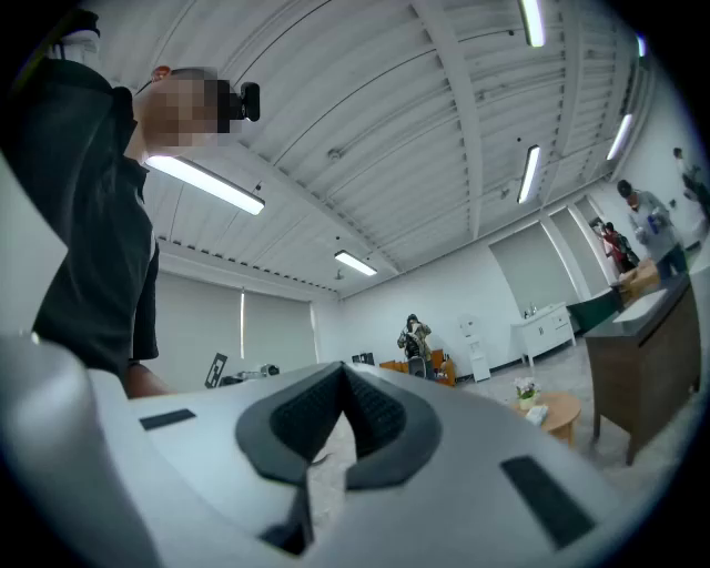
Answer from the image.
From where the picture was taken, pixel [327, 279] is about four hundred one centimetres away.
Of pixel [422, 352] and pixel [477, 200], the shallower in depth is pixel [477, 200].
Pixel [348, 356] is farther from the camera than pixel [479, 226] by one hundred thirty-nine centimetres.
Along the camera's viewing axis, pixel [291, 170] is one hundred forty-eight centimetres out.
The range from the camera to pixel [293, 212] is two hundred one centimetres.
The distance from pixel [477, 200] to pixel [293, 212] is two hundred sixty-nine centimetres.
